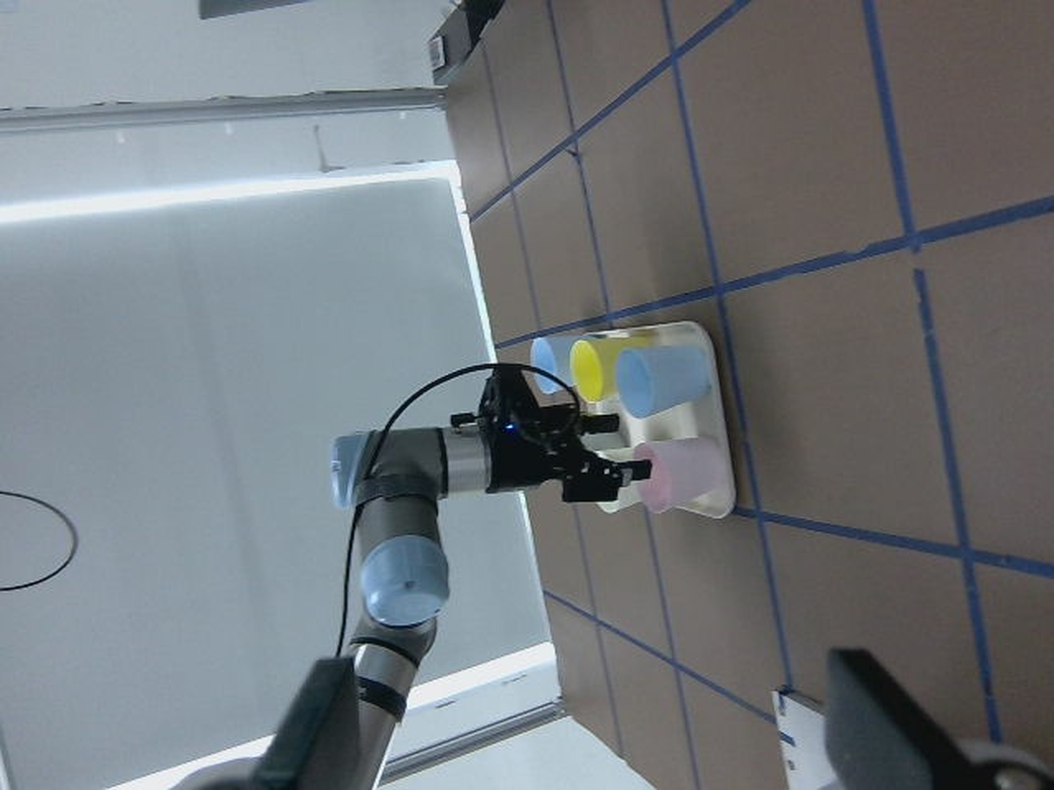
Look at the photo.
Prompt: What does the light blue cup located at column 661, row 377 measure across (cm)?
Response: My estimate is 6.6 cm.

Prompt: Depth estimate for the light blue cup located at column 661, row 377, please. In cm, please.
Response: Somewhere near 78.6 cm.

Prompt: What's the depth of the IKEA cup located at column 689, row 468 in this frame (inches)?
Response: I'd estimate 32.1 in.

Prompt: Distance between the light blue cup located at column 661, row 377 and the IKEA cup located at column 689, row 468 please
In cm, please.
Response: Just about 10.7 cm.

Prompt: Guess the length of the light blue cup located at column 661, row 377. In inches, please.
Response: Best guess, 3.9 in.

